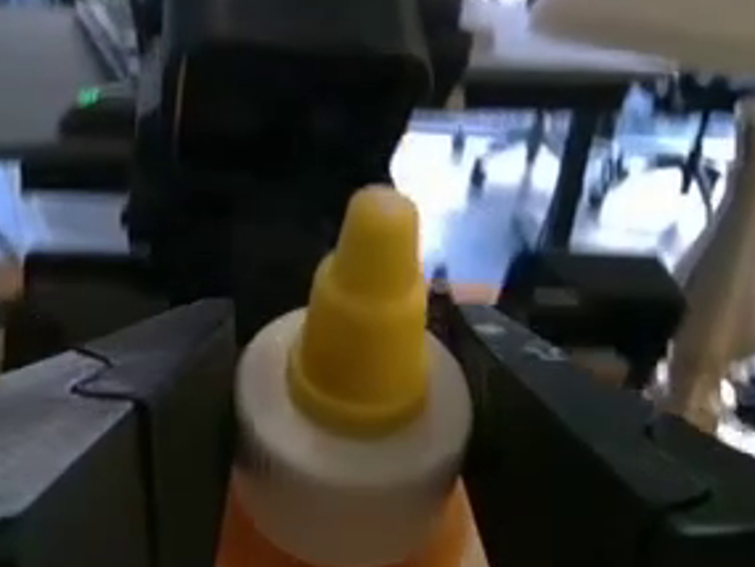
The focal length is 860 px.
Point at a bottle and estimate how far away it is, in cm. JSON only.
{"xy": [345, 510], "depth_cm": 8.9}
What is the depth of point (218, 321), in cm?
9.8
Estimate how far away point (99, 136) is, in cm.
85.1
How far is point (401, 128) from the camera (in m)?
0.18
